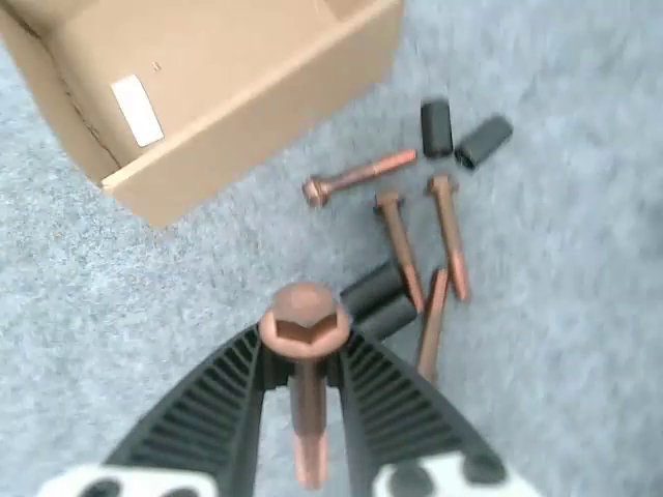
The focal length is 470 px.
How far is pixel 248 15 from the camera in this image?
13.08 inches

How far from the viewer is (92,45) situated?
0.332 metres

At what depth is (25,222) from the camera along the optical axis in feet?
0.992

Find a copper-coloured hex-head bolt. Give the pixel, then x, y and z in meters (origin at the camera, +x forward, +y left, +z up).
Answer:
(303, 324), at (0.105, 0.006, -0.017)

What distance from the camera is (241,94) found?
240 millimetres

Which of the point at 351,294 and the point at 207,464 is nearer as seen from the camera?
the point at 207,464

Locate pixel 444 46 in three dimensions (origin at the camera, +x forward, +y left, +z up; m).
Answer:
(0.319, -0.078, 0.137)

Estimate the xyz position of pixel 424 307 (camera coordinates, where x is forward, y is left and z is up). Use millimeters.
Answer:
(273, -55, -34)

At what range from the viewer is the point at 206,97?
317 millimetres

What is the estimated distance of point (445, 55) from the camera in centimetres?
31.7

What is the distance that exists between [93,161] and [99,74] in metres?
0.094

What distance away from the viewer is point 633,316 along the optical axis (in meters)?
0.270

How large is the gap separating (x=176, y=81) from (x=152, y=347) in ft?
0.586

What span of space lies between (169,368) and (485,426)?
182 mm

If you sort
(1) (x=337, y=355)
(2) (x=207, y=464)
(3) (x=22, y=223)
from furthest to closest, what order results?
(3) (x=22, y=223) → (1) (x=337, y=355) → (2) (x=207, y=464)

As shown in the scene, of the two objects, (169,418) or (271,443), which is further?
(271,443)

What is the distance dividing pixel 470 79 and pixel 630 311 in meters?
0.174

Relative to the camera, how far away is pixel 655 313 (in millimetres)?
270
